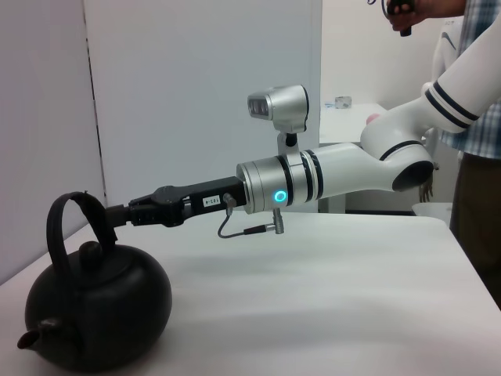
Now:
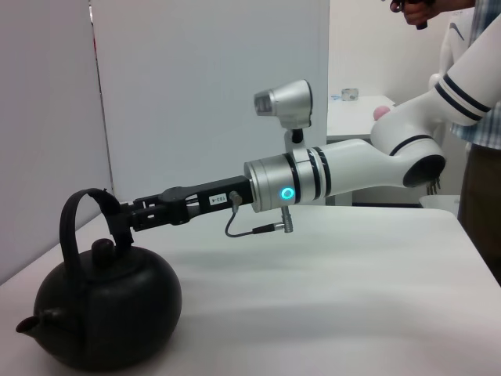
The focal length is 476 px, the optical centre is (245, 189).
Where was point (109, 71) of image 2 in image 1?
[104, 75]
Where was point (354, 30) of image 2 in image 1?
[347, 38]
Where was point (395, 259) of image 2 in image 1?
[388, 265]
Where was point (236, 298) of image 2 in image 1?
[229, 303]
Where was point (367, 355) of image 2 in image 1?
[360, 360]
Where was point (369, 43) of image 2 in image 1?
[363, 52]
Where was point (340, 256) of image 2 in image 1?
[334, 262]
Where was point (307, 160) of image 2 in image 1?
[300, 163]
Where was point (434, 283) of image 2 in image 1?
[427, 289]
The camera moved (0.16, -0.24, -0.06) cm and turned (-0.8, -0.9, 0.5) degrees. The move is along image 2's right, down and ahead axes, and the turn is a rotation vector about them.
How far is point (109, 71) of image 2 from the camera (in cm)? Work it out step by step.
Same point in image 1: (104, 75)
Lens distortion: small
With the camera's turn undone = (104, 75) rotated by (0.8, 0.9, -0.5) degrees = (111, 70)
Parallax in x = 111 - 109 = 2 px, too small to triangulate
Depth ≈ 84.6 cm
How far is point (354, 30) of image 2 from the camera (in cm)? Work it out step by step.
Same point in image 1: (347, 38)
Lens distortion: small
With the camera's turn undone = (347, 38) rotated by (0.8, 0.9, -0.5) degrees = (354, 29)
Parallax in y = 29 - 30 = -1 px, too small to triangulate
Depth ≈ 261.5 cm
